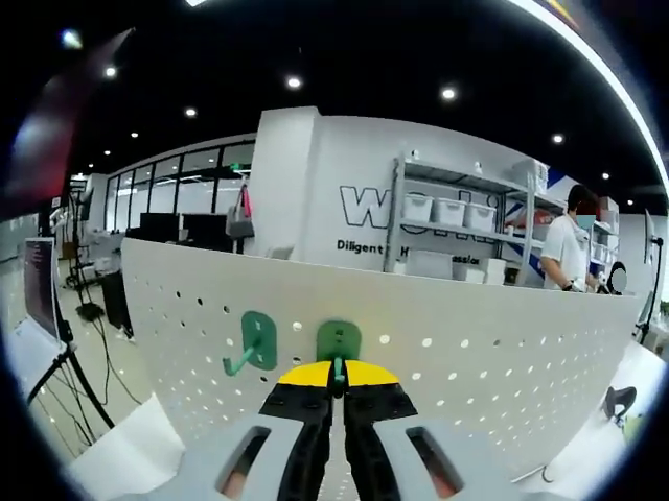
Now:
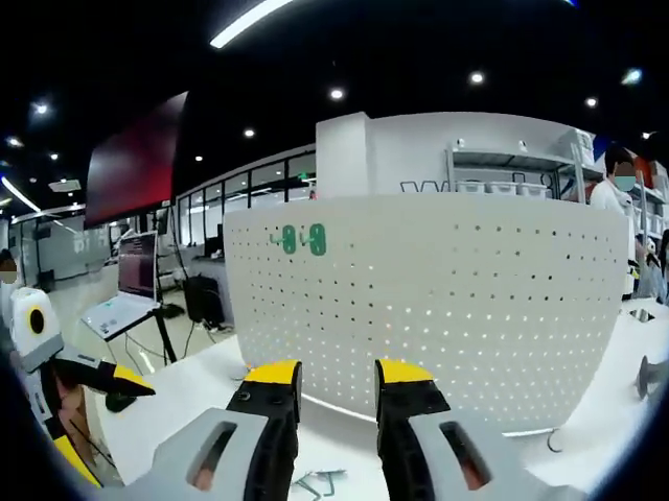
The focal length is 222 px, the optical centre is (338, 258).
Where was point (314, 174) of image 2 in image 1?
[248, 166]
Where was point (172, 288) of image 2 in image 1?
[93, 282]
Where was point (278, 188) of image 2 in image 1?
[208, 177]
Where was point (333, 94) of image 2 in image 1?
[290, 82]
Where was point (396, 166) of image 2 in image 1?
[339, 168]
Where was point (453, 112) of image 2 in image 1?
[410, 122]
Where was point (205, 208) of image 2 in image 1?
[133, 191]
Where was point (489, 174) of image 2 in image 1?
[436, 189]
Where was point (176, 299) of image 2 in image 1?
[95, 295]
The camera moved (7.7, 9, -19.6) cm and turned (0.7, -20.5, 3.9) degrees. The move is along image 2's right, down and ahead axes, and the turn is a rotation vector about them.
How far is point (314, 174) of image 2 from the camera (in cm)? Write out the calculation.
Same point in image 1: (248, 166)
Lens distortion: too large to triangulate
Depth ≈ 352.8 cm
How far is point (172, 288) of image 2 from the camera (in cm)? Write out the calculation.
Same point in image 1: (93, 282)
Lens distortion: too large to triangulate
Depth ≈ 366.3 cm
